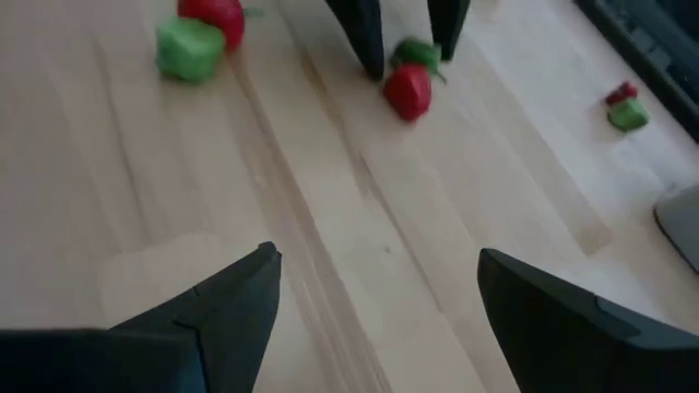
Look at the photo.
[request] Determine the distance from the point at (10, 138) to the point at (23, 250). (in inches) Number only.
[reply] 2.0
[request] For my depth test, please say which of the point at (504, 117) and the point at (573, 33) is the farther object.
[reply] point at (573, 33)
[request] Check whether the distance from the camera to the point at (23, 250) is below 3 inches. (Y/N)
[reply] N
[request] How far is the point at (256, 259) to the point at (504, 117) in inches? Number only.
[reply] 10.6
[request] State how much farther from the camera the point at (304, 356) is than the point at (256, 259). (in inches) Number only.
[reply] 2.3
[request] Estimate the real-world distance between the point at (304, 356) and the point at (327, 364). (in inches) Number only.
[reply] 0.4
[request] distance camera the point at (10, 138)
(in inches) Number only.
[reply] 5.7
